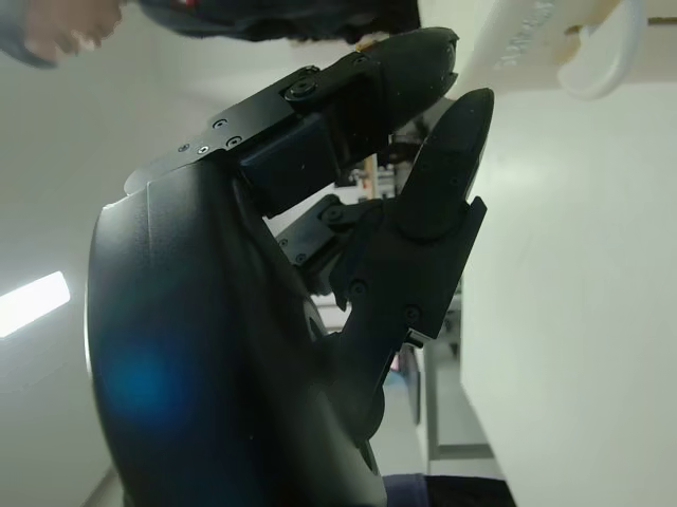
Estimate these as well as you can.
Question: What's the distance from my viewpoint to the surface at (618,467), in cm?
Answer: 28.2

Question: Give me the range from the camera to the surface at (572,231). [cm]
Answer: 32.0

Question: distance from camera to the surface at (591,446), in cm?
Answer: 32.0

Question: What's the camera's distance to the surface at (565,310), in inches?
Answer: 13.7

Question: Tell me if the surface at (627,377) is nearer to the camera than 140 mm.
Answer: no

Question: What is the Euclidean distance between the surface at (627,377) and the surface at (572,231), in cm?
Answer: 14.0

